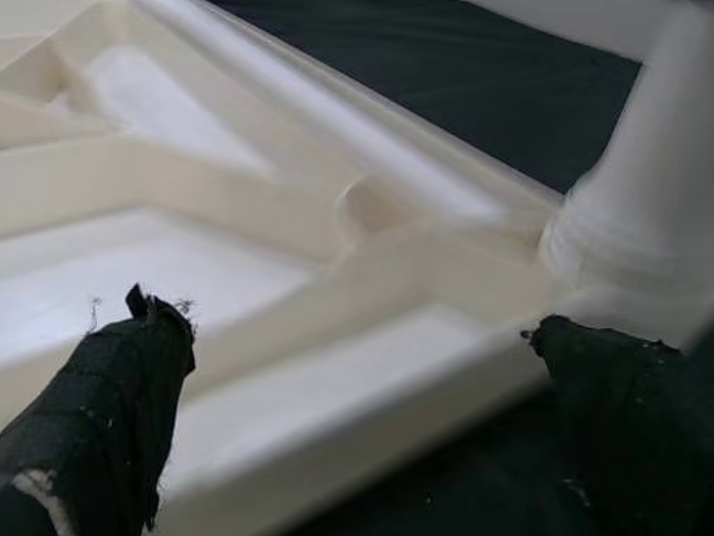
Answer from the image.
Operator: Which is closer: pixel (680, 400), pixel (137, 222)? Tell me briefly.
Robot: That would be pixel (680, 400).
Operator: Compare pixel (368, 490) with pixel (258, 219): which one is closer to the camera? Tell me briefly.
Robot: Should be pixel (368, 490).
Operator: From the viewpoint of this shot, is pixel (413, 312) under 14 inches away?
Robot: yep
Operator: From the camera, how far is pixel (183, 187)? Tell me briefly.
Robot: I'd say 8.9 inches.
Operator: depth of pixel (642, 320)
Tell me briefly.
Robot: Its depth is about 7.2 inches.
